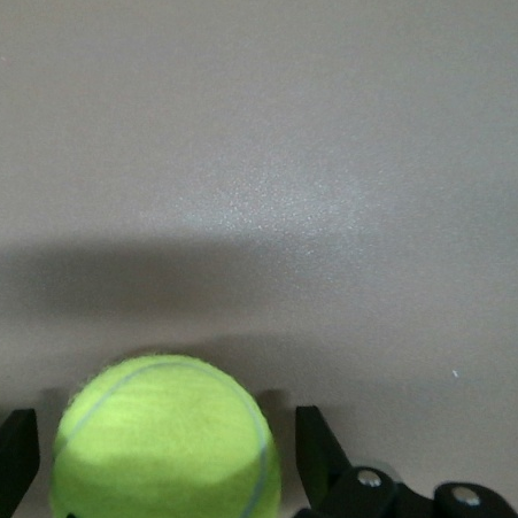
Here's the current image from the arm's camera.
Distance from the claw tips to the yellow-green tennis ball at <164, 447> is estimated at 46 millimetres.
